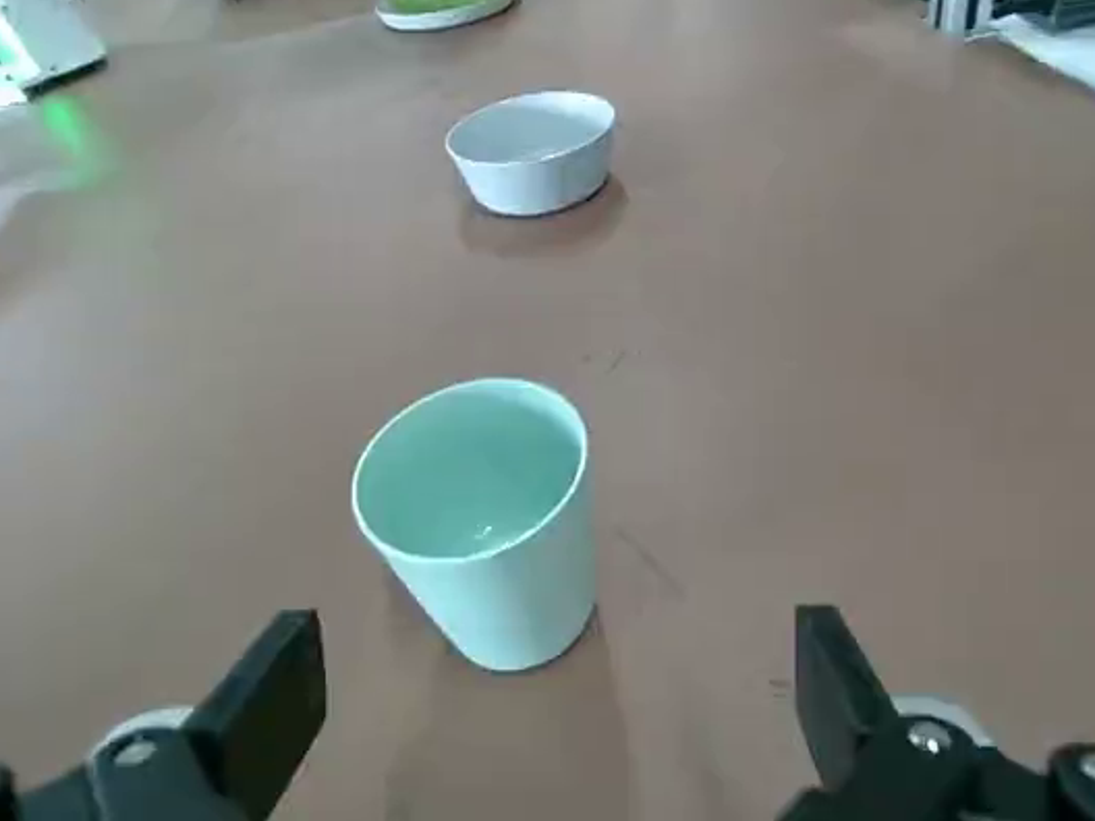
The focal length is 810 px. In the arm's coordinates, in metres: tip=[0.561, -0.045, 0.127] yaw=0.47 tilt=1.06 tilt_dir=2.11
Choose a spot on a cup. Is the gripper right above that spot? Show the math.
Cup: pixel (471, 484)
Going straight down, the gripper lands: below the picture
Offset right in the picture ≈ -0.056 m
Offset up in the picture ≈ 0.120 m
Picture right, in the arm's axes = (cos(yaw), sin(yaw)) = (cos(0.47), sin(0.47)) = (0.892, 0.453)
Picture up, in the arm's axes = (-sin(yaw), cos(yaw)) = (-0.453, 0.892)
Move = offset right × picture right + offset up × picture up = -0.056 × (0.892, 0.453) + 0.120 × (-0.453, 0.892) = (-0.104, 0.082) m
Goal = tip + move = (0.561, -0.045) + (-0.104, 0.082) = (0.457, 0.037) m
Distance to move = √((-0.104)² + 0.082²) = 0.132 m
Lined up (within 0.02 m)? 0.132 ≥ 0.02, so no
